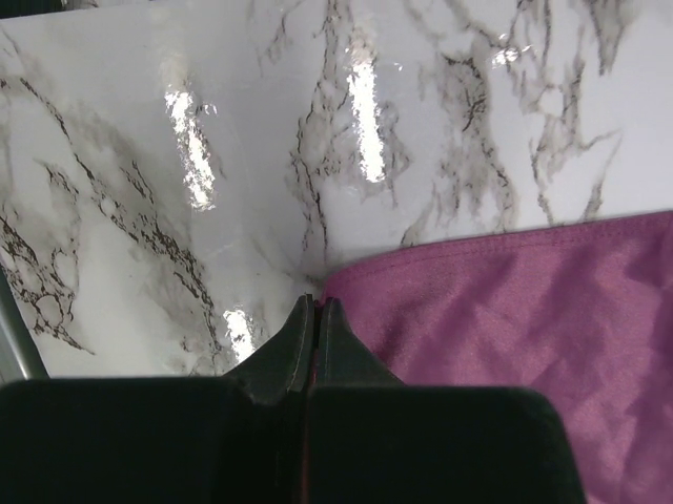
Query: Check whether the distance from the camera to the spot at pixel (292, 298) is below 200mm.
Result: Yes
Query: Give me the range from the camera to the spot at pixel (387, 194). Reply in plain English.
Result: From the lens, the spot at pixel (387, 194) is about 153mm away.
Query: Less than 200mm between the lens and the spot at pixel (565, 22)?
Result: Yes
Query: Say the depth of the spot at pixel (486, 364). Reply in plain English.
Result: From the lens, the spot at pixel (486, 364) is about 177mm away.
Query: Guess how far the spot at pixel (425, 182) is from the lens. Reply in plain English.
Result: Relative to the camera, the spot at pixel (425, 182) sits at a depth of 153mm.
